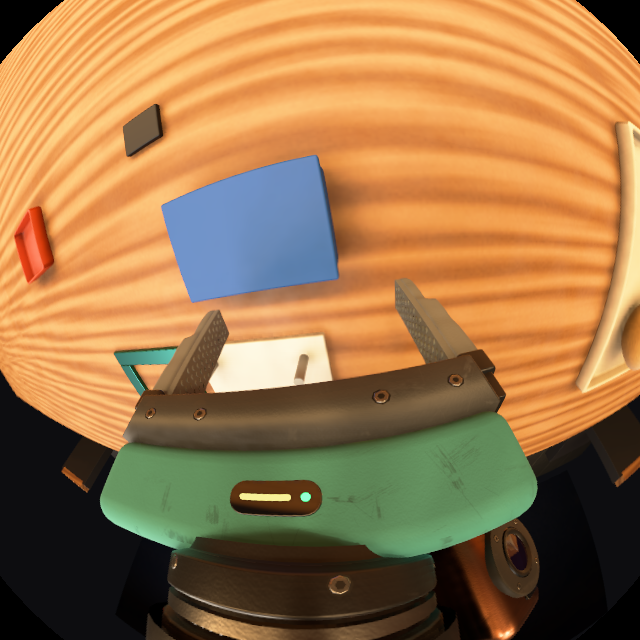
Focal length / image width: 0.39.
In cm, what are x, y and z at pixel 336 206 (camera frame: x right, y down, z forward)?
(1.3, -9.2, 18.6)

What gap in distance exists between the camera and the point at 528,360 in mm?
242

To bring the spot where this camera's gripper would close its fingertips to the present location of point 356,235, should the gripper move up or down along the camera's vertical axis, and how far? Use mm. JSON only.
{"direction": "up", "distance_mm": 63}

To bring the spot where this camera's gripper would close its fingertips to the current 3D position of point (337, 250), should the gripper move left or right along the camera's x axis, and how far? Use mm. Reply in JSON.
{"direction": "right", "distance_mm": 23}

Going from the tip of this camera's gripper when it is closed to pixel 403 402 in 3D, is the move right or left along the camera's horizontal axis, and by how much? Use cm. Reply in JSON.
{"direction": "right", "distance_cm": 2.9}

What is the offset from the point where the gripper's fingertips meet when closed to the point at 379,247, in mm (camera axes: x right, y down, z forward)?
(59, -54, 48)

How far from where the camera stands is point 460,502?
0.031 metres

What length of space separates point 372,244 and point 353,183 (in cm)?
5.4

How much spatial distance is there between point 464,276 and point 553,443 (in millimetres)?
567

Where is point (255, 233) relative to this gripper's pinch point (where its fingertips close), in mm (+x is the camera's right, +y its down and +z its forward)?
(-37, -54, 11)

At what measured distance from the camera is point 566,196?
141 millimetres

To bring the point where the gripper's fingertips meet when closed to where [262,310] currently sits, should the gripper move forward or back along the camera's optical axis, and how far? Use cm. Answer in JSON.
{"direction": "forward", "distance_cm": 8.8}

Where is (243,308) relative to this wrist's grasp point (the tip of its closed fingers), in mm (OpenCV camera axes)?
(-69, -4, 89)

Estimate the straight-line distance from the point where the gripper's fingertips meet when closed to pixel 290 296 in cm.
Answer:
8.1

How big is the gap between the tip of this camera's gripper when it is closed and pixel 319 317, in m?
0.087

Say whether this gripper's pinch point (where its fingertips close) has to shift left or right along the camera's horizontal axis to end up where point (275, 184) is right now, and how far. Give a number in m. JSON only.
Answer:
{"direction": "left", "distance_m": 0.021}

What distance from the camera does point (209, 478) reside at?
4.4 cm

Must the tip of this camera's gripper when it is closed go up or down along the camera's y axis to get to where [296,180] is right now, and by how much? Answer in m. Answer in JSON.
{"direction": "up", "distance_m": 0.084}

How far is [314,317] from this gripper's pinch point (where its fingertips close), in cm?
8.7

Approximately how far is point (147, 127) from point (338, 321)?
0.912 feet
